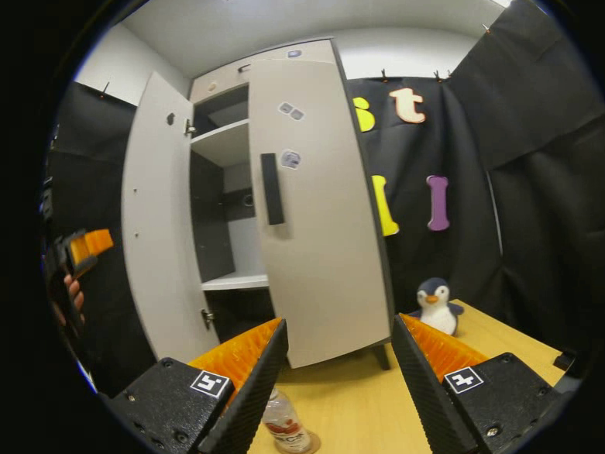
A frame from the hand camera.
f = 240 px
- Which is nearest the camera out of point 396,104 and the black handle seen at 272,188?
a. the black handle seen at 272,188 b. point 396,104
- a.
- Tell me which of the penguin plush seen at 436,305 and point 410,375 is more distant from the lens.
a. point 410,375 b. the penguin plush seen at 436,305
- b.
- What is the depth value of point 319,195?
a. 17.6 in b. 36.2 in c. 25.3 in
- a.
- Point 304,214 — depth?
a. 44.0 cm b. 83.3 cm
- a.
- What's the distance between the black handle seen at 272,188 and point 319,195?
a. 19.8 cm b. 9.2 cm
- b.
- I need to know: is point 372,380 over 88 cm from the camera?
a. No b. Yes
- a.
